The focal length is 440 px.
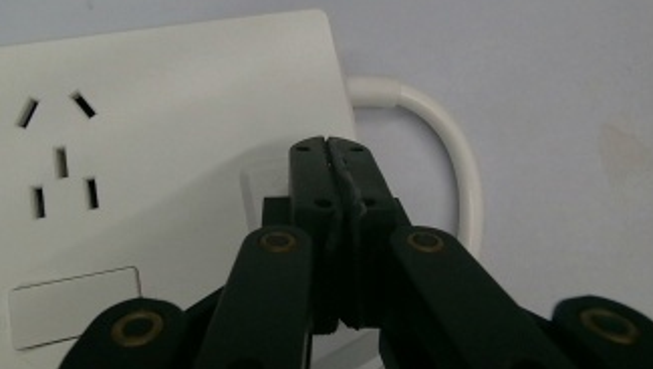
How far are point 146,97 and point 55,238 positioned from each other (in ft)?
0.138

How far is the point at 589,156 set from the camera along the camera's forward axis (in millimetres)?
161

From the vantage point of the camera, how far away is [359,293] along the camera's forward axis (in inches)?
3.16

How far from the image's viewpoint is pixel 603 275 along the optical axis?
6.04 inches

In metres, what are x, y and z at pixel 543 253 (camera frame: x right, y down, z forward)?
(0.072, 0.023, 0.151)

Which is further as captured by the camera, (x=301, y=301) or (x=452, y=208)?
(x=452, y=208)

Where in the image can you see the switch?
(265, 194)

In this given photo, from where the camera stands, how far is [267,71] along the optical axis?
0.120 metres

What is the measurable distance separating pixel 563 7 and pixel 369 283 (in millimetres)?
149

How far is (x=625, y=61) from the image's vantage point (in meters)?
0.171

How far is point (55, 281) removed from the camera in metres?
0.101

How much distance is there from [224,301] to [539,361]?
4.0cm

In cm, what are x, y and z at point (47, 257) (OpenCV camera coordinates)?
(-6.8, 1.8, 10.2)

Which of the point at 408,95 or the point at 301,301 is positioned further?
the point at 408,95

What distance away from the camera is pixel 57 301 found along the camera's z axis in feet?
0.326

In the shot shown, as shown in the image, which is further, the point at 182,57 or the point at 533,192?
the point at 533,192

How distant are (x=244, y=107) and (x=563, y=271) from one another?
0.385 feet

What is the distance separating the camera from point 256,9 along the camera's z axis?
149mm
